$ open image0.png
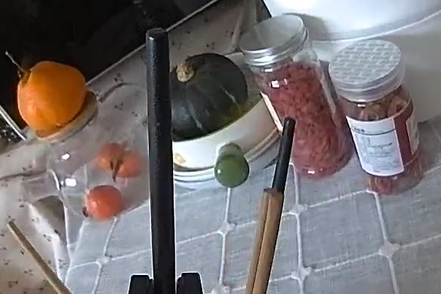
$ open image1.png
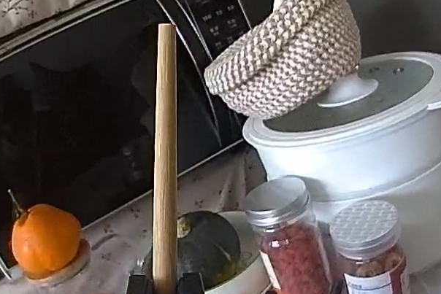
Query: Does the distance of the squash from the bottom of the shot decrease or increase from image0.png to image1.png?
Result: decrease
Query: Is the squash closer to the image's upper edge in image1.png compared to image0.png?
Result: no
